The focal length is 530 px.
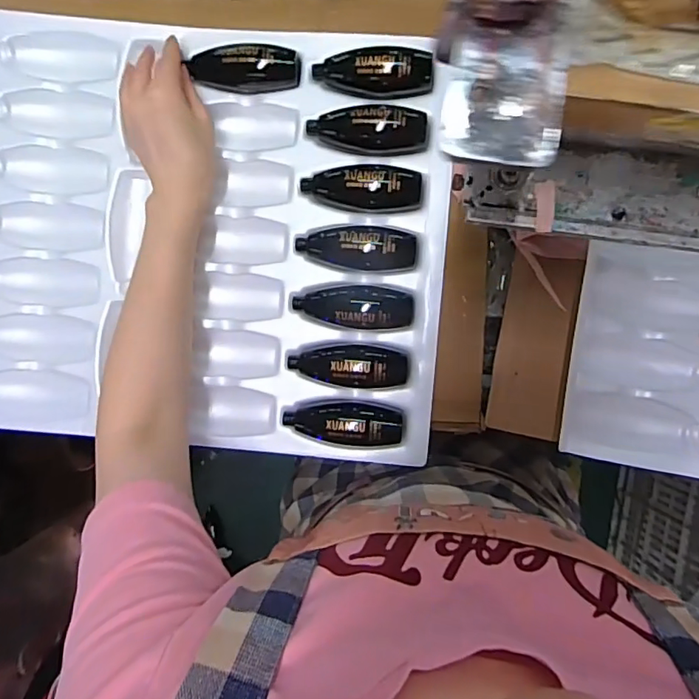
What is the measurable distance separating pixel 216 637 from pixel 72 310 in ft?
1.127

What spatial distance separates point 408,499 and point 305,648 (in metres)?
0.173

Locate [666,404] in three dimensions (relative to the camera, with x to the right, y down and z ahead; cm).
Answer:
(26.5, 4.6, 43.9)

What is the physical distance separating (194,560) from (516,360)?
1.011 ft

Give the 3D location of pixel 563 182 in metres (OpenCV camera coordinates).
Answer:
(0.100, -0.078, 0.246)

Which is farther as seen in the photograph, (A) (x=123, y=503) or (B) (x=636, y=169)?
(A) (x=123, y=503)

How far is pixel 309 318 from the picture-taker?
0.464 meters

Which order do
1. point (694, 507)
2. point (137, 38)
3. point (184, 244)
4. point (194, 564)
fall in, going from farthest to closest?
1. point (694, 507)
2. point (137, 38)
3. point (184, 244)
4. point (194, 564)

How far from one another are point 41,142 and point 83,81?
0.067 m

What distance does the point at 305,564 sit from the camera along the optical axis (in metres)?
0.296

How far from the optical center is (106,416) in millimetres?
388

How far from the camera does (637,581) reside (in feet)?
0.997

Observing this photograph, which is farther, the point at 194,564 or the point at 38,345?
the point at 38,345

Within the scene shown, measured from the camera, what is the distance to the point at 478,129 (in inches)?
6.22

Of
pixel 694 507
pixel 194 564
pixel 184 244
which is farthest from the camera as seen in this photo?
pixel 694 507

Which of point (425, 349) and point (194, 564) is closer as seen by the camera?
point (194, 564)

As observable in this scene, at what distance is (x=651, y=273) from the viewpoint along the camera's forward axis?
0.444 meters

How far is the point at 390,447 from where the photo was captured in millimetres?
458

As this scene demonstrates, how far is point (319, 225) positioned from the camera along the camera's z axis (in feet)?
1.516

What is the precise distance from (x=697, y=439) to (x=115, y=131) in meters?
0.569

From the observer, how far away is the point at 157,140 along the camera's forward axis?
41.6cm

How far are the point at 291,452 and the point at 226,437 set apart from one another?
0.202 feet

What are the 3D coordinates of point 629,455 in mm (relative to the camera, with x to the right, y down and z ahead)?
(233, 88, 437)
